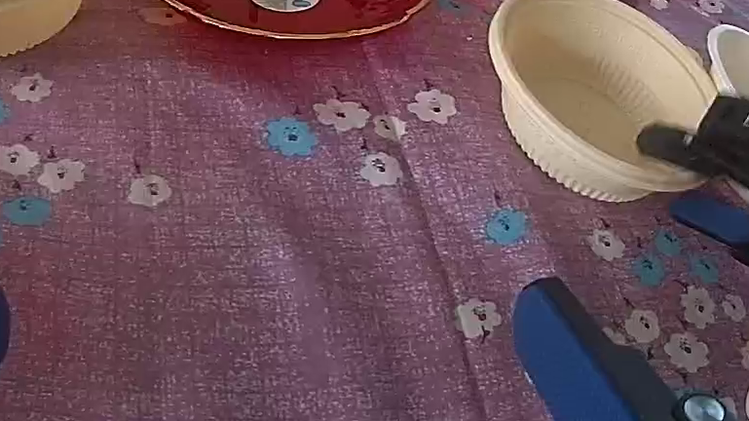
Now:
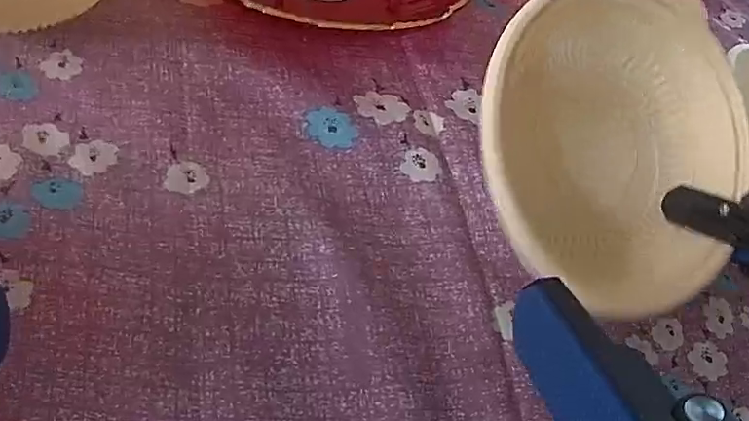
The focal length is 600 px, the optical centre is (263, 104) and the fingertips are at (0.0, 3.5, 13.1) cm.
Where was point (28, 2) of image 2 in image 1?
out of view
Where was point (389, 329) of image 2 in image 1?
[346, 331]
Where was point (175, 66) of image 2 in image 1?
[140, 84]
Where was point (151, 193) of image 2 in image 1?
[116, 207]
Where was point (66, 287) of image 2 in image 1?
[35, 299]
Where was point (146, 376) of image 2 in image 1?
[111, 381]
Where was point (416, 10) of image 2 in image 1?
[376, 16]
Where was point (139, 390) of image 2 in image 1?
[104, 394]
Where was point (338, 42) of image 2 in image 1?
[299, 52]
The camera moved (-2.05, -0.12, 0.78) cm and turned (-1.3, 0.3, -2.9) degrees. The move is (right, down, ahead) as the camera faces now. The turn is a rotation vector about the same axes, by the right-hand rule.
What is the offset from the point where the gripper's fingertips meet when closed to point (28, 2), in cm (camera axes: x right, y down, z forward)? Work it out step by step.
Match in image 1: out of view, so can't triangulate
Depth ≈ 25.6 cm
Right of the camera ≈ -10.7 cm
Down from the camera ≈ -4.7 cm
Offset = (right, down, depth) - fingertips = (-10.7, -4.7, 25.6) - (0.0, 3.5, 13.1) = (-10.7, -8.2, 12.5) cm
If I closed now, would that point be between the fingertips? no
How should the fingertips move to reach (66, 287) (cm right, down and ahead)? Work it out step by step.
Match in image 1: (35, 299)
Lens distortion: too large to triangulate
Depth ≈ 20.5 cm
Right of the camera ≈ -7.2 cm
Down from the camera ≈ 6.7 cm
Offset = (right, down, depth) - fingertips = (-7.2, 6.7, 20.5) - (0.0, 3.5, 13.1) = (-7.2, 3.2, 7.4) cm
If I closed now, would that point be between the fingertips? no
